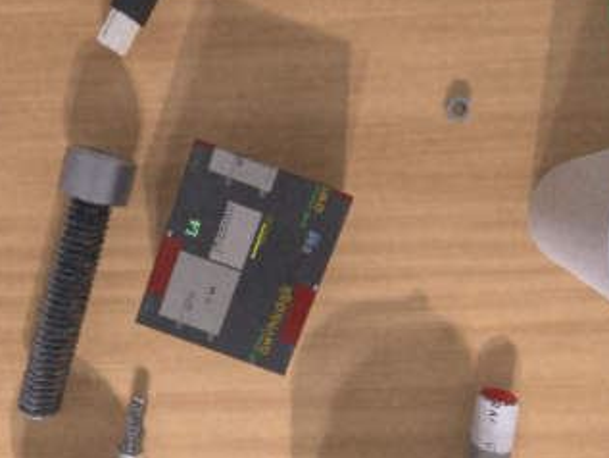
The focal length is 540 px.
Out of the nut @ (465, 108) and the box @ (243, 256), closest to the camera is the box.
Out of the point at (398, 437) and the plug @ (129, 10), closest to the camera is the plug @ (129, 10).
Out of the bolt @ (133, 433) and the point at (327, 229), closest to the camera is the point at (327, 229).
The depth of the point at (4, 274) is 9.9 inches.
The distance from the camera to the point at (206, 131) is 9.7 inches.
The real-world distance between the nut @ (465, 108) and the point at (398, 437) is approximately 6.3 inches.
